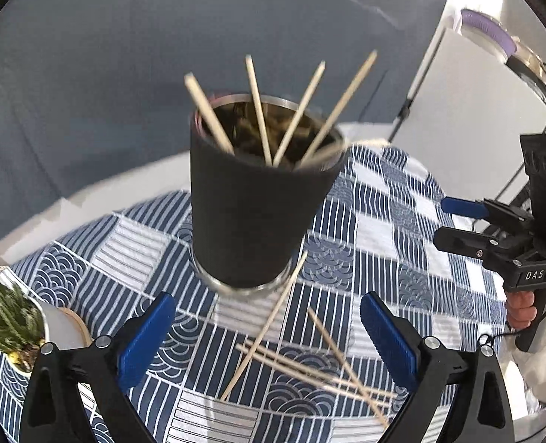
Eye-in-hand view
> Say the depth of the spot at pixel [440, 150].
about 64.2 centimetres
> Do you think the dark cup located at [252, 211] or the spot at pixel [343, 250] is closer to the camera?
the dark cup located at [252, 211]
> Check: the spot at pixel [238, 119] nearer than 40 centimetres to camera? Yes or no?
yes
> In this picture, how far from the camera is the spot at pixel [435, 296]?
about 28.9 centimetres
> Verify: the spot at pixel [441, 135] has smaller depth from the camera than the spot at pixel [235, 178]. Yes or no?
no
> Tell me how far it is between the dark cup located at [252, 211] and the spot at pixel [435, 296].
about 33.6 centimetres
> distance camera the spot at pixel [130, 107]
about 21.8 centimetres
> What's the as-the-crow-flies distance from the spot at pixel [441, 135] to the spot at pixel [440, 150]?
about 5.9 centimetres
